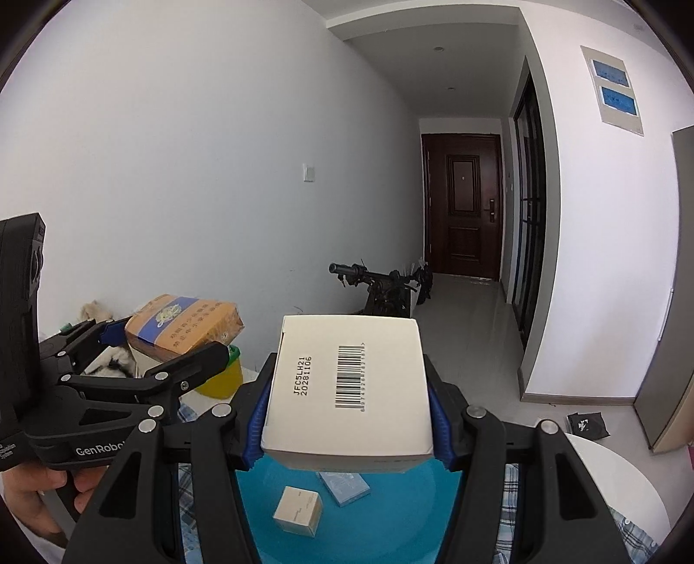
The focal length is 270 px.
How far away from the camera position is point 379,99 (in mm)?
1952

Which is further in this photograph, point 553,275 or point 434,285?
point 434,285

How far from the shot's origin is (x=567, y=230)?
949 mm

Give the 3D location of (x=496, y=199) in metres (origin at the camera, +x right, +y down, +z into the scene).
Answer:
(2.177, -1.306, 3.237)

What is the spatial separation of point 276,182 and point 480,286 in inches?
127.47

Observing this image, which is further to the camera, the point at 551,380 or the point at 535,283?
the point at 535,283

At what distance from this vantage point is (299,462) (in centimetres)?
8.3

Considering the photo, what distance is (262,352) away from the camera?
1125 mm

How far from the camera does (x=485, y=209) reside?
3370 millimetres

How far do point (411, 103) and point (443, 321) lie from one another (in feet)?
8.999

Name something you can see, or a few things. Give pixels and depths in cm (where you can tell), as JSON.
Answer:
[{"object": "basin", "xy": [391, 534]}, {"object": "barcode", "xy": [347, 391], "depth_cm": 8.7}, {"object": "carton", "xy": [182, 326], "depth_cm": 13.7}]

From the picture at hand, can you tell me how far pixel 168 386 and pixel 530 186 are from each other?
2.781m

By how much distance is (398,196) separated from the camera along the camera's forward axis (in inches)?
103.02

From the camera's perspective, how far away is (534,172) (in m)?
1.736

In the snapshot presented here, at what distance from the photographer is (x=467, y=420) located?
6.9 centimetres

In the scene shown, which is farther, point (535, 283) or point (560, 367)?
point (535, 283)

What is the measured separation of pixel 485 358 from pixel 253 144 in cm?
204.0

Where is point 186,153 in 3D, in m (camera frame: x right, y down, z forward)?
(-0.509, -0.439, 0.663)
